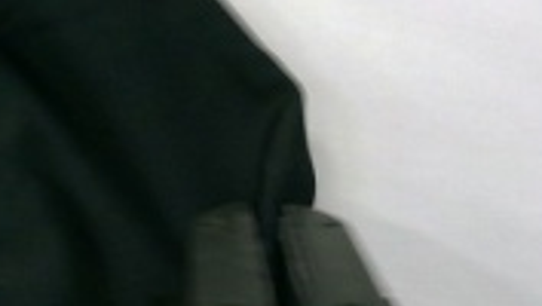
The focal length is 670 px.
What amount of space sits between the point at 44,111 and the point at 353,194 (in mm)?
58

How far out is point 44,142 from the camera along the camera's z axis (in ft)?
0.379

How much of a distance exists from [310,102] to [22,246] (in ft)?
0.191

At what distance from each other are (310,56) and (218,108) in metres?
0.030

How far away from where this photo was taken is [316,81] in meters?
0.133

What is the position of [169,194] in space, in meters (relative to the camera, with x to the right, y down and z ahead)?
(-0.016, 0.007, 0.105)

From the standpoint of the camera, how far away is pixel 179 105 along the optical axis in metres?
0.115

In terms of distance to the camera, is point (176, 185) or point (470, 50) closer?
point (176, 185)

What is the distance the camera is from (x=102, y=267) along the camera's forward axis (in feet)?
0.326

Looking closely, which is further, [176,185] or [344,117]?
[344,117]

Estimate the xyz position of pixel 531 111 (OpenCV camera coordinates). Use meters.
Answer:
(0.049, -0.007, 0.133)

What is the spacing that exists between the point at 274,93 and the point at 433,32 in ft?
0.143

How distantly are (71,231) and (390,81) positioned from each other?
6.8 centimetres

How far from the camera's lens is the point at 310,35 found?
13.9cm

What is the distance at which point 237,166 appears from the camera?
4.25 inches

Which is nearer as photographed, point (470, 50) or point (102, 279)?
point (102, 279)

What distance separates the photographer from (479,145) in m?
0.129

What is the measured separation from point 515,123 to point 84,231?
8.3cm

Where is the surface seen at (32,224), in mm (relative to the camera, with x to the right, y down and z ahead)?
(-39, 12, 104)

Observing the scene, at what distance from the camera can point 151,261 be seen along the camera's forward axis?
100mm

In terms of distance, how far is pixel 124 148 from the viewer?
110 millimetres
